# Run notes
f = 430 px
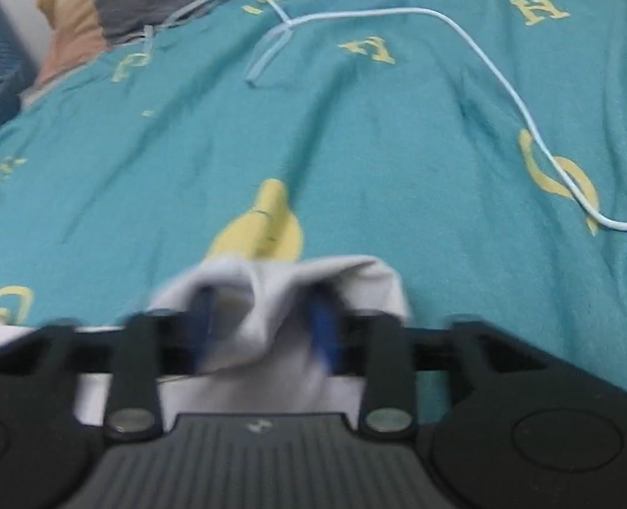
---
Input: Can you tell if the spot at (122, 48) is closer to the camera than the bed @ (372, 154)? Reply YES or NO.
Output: NO.
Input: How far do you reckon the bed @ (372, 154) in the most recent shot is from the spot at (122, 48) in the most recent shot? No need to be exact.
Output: Around 47 cm.
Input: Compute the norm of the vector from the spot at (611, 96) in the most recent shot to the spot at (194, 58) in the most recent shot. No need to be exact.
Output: Around 38 cm.
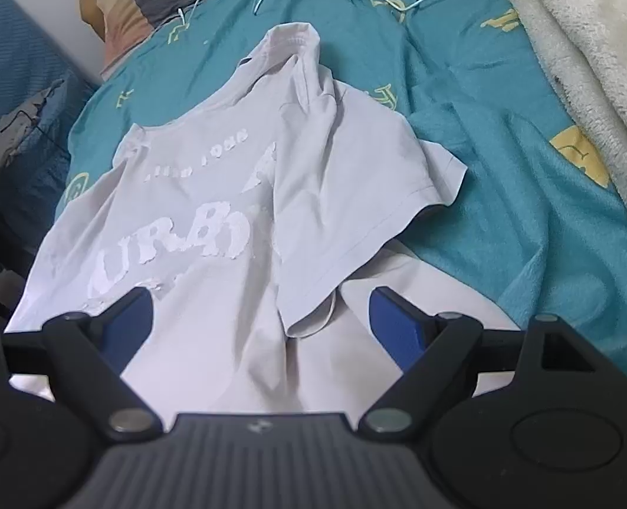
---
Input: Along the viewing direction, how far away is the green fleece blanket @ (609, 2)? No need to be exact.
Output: Around 16 cm.
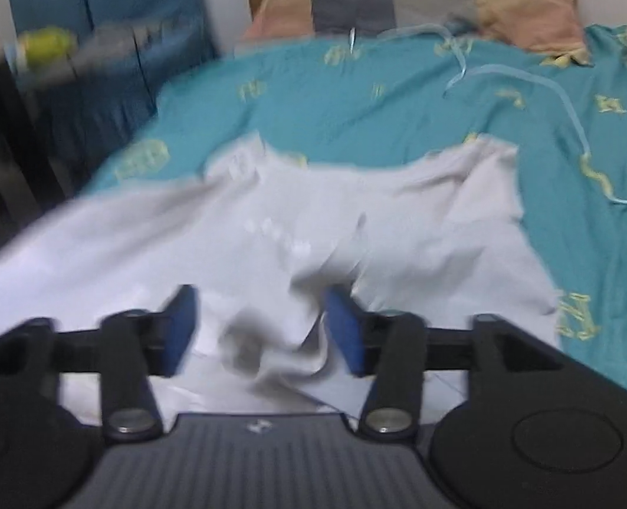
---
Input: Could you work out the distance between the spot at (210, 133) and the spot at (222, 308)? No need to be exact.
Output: Around 33 cm.
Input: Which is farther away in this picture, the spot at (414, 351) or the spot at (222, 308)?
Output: The spot at (222, 308).
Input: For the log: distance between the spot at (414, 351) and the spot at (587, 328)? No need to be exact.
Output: Around 27 cm.
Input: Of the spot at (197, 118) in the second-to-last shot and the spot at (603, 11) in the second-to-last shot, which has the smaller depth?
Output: The spot at (603, 11) in the second-to-last shot.
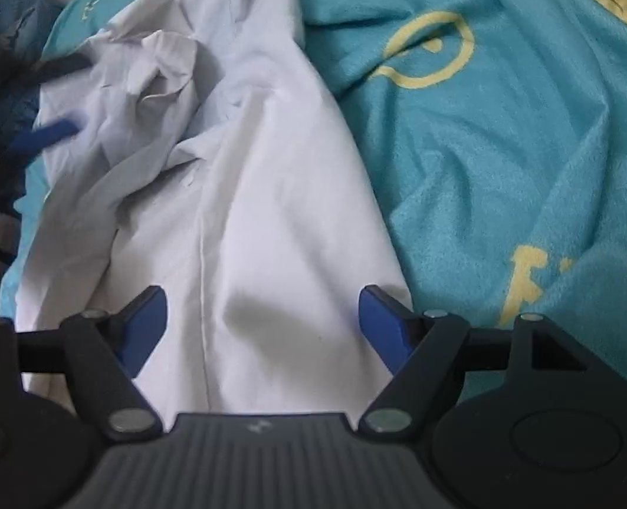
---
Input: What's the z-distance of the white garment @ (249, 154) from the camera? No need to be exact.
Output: Around 22 cm.
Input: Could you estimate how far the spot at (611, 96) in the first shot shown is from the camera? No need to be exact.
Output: Around 22 cm.
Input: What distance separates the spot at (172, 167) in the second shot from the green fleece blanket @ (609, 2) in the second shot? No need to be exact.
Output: Around 45 cm.
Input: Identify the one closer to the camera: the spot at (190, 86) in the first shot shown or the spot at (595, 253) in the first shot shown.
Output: The spot at (595, 253) in the first shot shown.
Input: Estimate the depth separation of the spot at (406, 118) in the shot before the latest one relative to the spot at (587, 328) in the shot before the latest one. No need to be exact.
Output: Around 24 cm.
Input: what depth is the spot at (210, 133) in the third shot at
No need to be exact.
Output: Around 54 cm.
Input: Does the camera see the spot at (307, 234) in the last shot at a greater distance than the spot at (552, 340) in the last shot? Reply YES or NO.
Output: YES.
